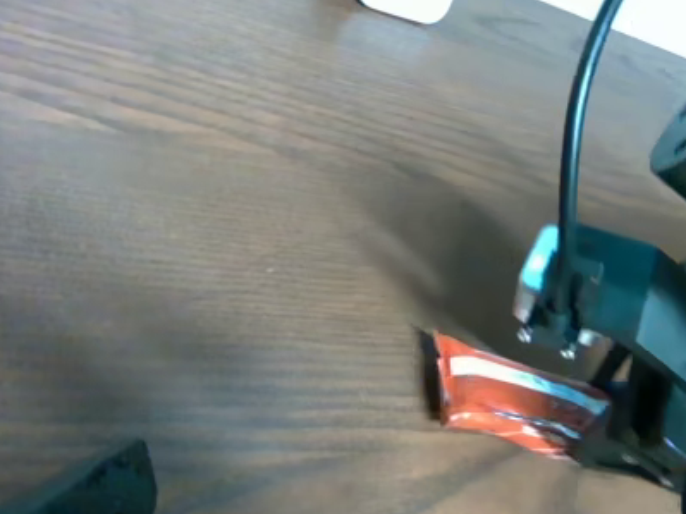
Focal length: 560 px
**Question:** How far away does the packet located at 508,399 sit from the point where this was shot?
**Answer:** Somewhere near 0.283 m.

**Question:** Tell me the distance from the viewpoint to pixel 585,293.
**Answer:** 0.204 m.

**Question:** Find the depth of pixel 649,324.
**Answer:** Close to 0.198 m.

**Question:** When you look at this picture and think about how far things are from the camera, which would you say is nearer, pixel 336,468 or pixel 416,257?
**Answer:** Pixel 336,468 is closer.

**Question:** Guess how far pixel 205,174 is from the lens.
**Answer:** Somewhere near 0.313 m.

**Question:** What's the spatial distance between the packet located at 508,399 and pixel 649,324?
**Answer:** Roughly 0.103 m in a straight line.

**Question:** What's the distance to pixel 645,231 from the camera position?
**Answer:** Approximately 0.455 m.

